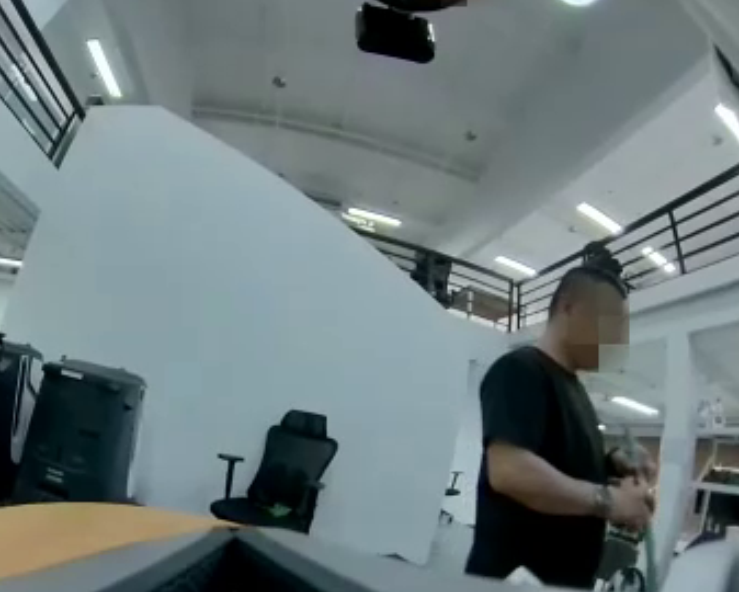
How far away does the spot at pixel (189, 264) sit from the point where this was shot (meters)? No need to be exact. Roughly 2.22m.
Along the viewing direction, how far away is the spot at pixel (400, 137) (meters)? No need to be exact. Close to 6.20m.
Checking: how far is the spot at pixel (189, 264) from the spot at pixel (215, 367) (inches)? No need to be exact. About 32in, straight-line.
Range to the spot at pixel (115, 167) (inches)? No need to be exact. Looks like 89in.
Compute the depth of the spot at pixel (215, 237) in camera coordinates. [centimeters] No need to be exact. Depth: 236cm.
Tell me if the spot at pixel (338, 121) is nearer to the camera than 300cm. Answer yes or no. no
